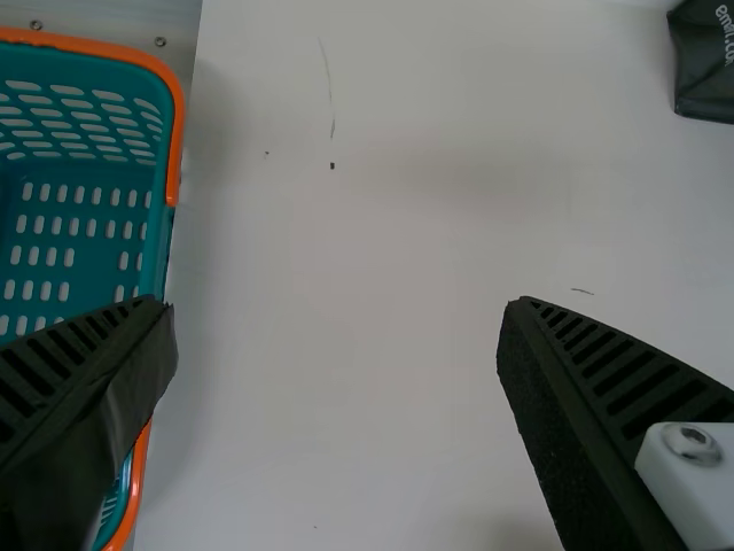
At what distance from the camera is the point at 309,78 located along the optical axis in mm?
416

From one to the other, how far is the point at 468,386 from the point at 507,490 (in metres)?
0.091

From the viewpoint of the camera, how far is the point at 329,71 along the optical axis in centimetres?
42.1

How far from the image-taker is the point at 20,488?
0.200 ft

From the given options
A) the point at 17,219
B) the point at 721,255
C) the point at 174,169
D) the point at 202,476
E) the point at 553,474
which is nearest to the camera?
the point at 553,474

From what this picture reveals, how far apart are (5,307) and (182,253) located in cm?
16.4

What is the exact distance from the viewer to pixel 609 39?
0.479m

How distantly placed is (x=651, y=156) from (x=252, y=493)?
0.494 meters

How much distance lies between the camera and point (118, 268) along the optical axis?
403 mm

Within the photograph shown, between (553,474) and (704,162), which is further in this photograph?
(704,162)

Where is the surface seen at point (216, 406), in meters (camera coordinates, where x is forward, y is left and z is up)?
(0.351, 0.119, -0.109)

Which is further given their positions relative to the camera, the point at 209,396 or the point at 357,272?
the point at 357,272

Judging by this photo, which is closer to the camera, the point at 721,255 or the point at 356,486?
the point at 356,486

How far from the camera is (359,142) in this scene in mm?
412

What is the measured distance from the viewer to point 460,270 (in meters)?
0.404

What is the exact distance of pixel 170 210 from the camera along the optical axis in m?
0.313

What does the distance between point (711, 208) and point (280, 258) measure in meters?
0.441

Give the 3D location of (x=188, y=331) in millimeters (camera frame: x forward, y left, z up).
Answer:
(359, 143, -50)

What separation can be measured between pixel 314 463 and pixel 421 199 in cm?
24.3

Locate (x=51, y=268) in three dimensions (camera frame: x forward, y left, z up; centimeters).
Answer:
(39.2, 28.0, 0.0)

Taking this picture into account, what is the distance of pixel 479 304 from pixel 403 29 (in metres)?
0.281

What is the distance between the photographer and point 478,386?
0.386 meters

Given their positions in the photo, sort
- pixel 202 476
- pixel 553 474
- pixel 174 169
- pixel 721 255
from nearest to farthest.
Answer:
1. pixel 553 474
2. pixel 174 169
3. pixel 202 476
4. pixel 721 255
